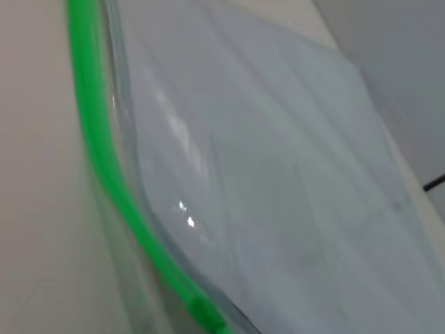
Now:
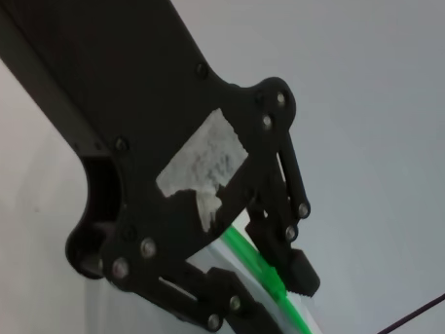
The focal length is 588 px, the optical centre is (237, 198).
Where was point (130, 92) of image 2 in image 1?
out of view
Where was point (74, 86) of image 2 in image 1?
out of view
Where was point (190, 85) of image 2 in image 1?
out of view
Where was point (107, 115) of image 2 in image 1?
out of view
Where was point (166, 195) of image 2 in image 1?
out of view
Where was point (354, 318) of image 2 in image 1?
out of view
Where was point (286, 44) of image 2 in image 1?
out of view
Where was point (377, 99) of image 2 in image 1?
out of view
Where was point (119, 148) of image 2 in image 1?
out of view
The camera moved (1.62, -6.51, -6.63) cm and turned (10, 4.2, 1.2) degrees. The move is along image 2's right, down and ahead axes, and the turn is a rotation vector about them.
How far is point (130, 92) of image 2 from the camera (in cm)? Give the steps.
Same point in image 1: out of view, so can't triangulate
Depth ≈ 14.9 cm
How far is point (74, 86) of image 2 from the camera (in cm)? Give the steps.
Same point in image 1: out of view, so can't triangulate
Depth ≈ 13.8 cm
